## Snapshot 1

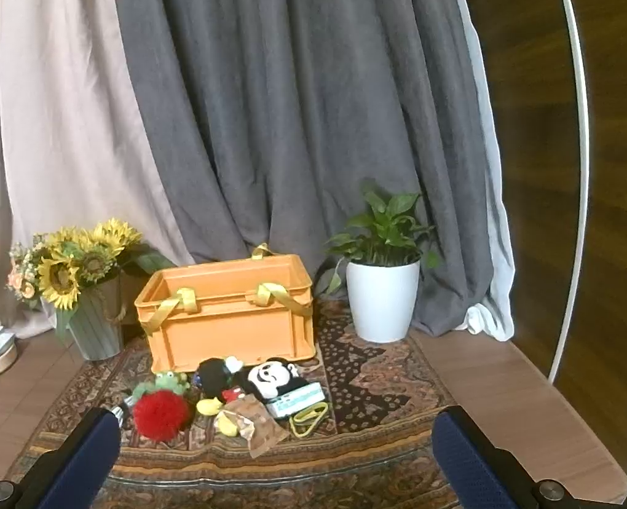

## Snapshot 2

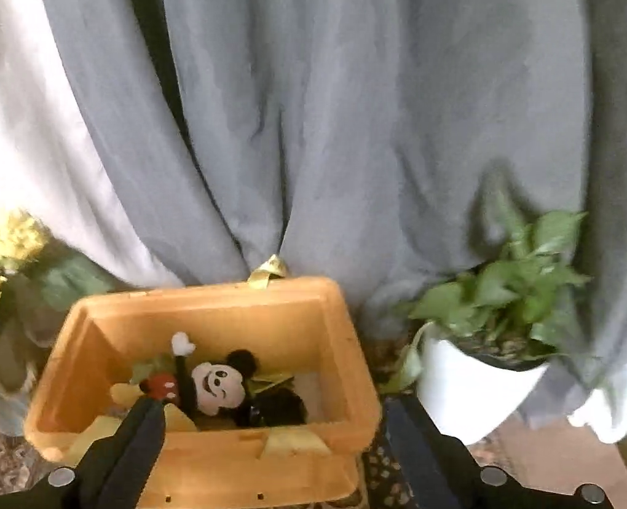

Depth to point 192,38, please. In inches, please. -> about 10.7 inches
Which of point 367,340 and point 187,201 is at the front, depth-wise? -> point 187,201
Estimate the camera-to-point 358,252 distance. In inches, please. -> about 15.5 inches
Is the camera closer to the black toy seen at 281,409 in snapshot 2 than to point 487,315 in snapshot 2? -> no
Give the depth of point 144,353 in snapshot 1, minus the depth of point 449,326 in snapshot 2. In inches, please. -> 14.7 inches
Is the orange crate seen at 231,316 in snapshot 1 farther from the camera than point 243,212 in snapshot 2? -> yes
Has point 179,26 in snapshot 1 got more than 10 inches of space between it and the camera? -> yes
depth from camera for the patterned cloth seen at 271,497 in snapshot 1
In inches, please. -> about 14.0 inches
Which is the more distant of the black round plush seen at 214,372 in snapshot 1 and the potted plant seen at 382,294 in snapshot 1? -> the potted plant
